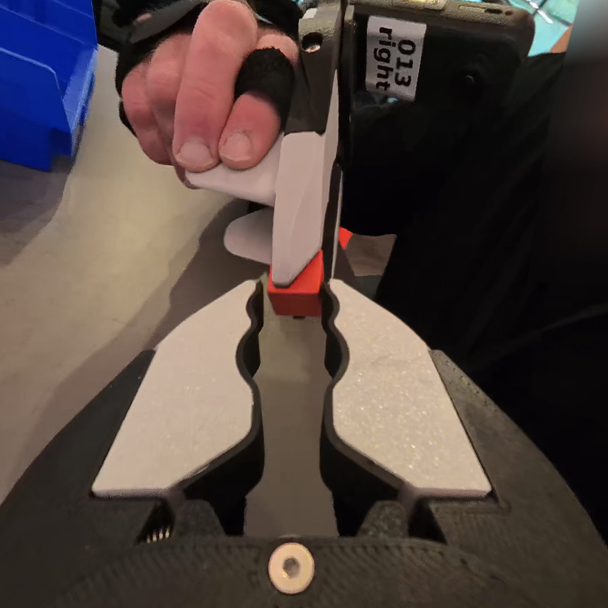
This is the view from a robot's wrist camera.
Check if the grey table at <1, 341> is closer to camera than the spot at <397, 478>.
Nope
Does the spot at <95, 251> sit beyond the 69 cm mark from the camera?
Nope
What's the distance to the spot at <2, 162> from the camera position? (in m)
About 0.324 m from the camera.
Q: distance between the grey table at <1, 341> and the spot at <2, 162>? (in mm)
Straight line: 191 mm.
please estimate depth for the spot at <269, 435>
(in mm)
Approximately 284 mm.
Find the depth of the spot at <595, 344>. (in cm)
I'd say 28.0 cm.
